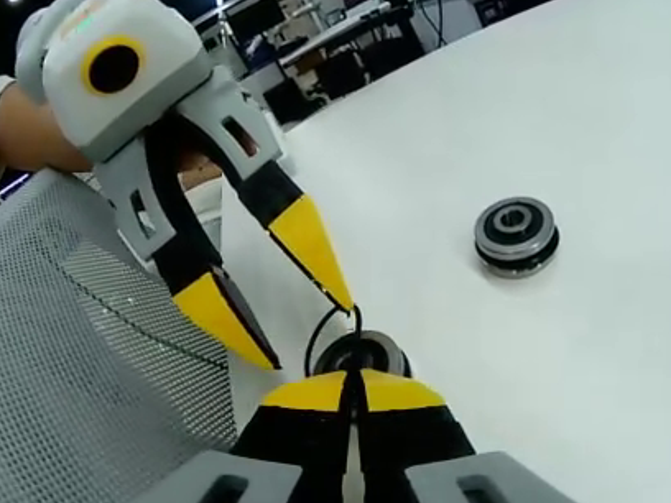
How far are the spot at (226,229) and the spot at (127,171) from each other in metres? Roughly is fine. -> I get 0.23 metres.
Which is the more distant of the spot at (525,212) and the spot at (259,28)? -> The spot at (259,28) is the more distant one.
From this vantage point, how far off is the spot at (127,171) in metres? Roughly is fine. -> It's 0.14 metres away.
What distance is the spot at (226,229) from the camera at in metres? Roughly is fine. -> Estimated at 0.37 metres.
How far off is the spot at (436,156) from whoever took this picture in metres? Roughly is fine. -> Looks like 0.27 metres.
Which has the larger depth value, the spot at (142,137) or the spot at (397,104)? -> The spot at (397,104) is more distant.
